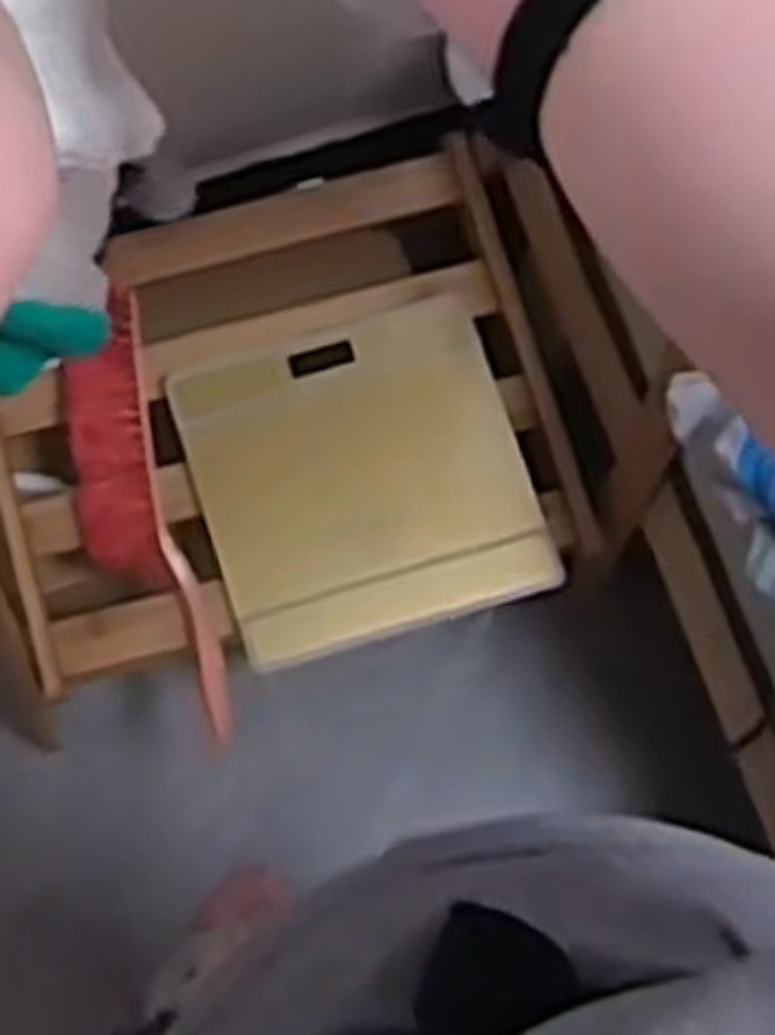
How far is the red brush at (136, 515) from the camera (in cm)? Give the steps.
Edges: (110, 298), (226, 741)
True span across the line of sight ~ 40.8 cm
Apparent span = sqrt((226 - 110)**2 + (741 - 298)**2) = 458 px
Focal length ~ 1600 px
Depth = focal length * true span / apparent span = 1600 * 40.8 / 458 = 142.5 cm
